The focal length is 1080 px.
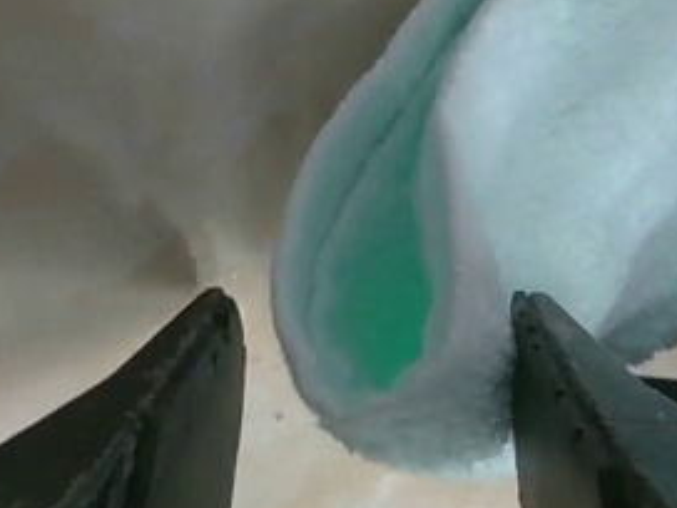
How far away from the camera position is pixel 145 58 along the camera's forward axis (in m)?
0.121

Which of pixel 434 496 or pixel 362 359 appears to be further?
pixel 434 496

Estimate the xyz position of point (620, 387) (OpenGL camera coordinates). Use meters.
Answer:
(0.028, -0.013, -0.107)

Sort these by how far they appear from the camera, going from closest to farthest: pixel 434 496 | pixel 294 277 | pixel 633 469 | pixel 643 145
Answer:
pixel 633 469, pixel 294 277, pixel 643 145, pixel 434 496

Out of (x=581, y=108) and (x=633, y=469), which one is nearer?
(x=633, y=469)

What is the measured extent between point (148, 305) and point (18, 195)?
30mm

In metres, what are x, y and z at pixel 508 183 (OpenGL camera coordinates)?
(0.024, 0.010, -0.152)

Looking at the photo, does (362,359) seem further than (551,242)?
No

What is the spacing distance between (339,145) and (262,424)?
0.225ft

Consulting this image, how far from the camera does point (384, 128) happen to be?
13.6 cm

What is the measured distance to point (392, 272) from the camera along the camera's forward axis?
0.141m

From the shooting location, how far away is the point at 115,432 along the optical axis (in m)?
0.095

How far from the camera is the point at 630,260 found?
18.2 cm

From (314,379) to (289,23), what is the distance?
1.76 inches

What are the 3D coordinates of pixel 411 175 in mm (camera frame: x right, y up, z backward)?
(10, 10, -139)

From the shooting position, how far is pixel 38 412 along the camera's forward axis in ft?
0.497

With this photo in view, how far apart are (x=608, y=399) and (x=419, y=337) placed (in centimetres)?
4.3

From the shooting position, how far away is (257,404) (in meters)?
0.183

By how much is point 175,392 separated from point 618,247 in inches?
3.78

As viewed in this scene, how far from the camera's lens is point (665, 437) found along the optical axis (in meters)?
0.094

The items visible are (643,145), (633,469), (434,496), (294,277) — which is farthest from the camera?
(434,496)

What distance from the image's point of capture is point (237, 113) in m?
0.135

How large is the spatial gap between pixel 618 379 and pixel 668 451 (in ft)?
0.066
